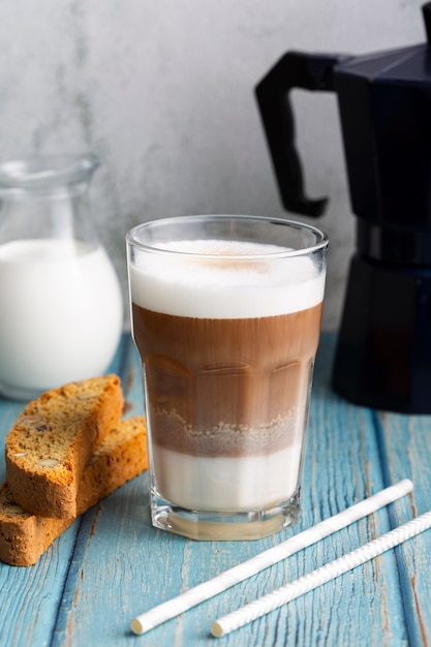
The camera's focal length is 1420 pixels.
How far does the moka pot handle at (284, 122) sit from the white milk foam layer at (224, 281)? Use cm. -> Close to 21.8 cm.
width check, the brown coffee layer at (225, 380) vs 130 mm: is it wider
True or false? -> False
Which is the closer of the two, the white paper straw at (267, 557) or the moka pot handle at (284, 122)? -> I'd say the white paper straw.
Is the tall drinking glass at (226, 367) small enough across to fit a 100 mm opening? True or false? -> True
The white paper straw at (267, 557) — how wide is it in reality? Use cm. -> 0.6 cm or so.
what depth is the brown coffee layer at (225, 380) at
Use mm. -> I'd estimate 579 mm.
